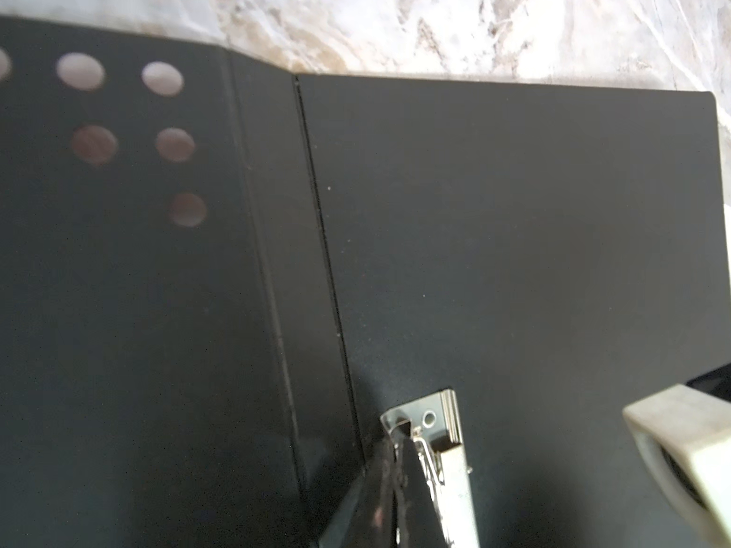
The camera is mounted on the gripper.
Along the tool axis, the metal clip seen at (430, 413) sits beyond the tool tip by 1.5 centimetres.
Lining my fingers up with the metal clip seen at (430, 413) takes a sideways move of 1.2 centimetres right.
